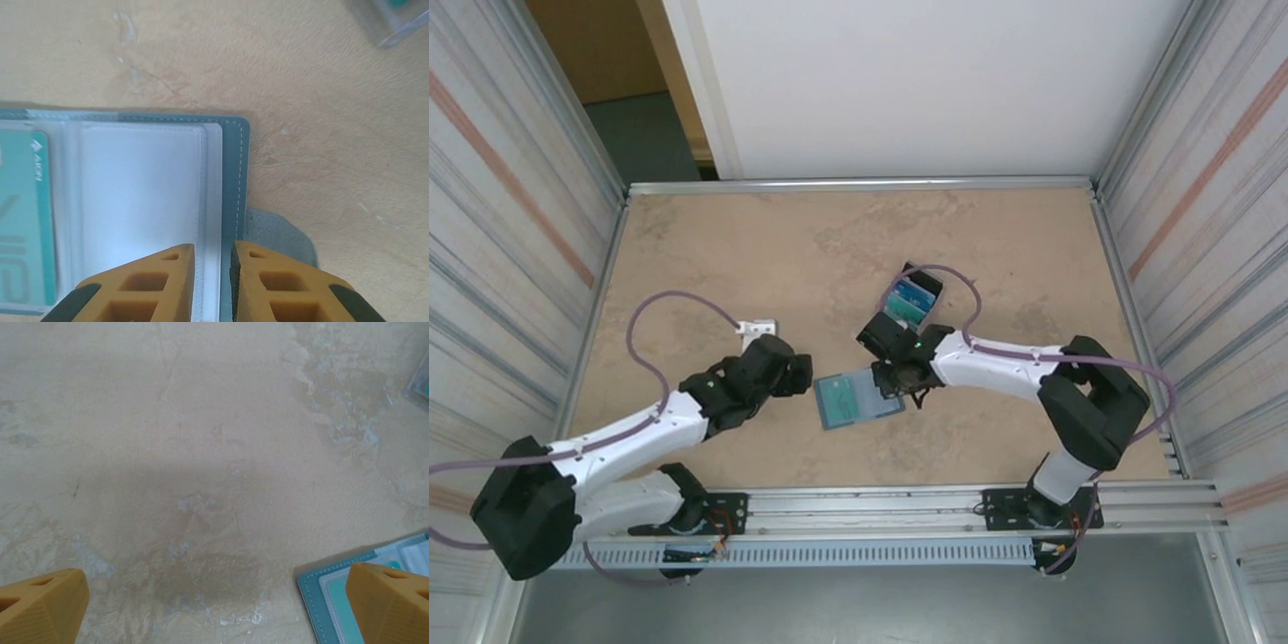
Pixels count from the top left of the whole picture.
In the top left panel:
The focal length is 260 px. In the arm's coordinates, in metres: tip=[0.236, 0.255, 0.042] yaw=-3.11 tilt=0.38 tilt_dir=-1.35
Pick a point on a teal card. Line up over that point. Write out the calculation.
Teal card: at (23, 215)
Spot straight below the gripper: (219, 229)
Gap right in the image: about -0.093 m
Gap up in the image: about 0.005 m
Image right, in the arm's axes = (cos(yaw), sin(yaw)) = (cos(-3.11), sin(-3.11)) = (-1.000, -0.032)
Image up, in the arm's axes = (-sin(yaw), cos(yaw)) = (0.032, -1.000)
Move = gap right * image right + gap up * image up = -0.093 * (-1.000, -0.032) + 0.005 * (0.032, -1.000) = (0.093, -0.002) m
New position = tip + move = (0.236, 0.255) + (0.093, -0.002) = (0.329, 0.253) m
Distance to move = sqrt(0.093^2 + (-0.002)^2) = 0.093 m
Lined up before moving (within 0.02 m)? 0.093 >= 0.02, so no
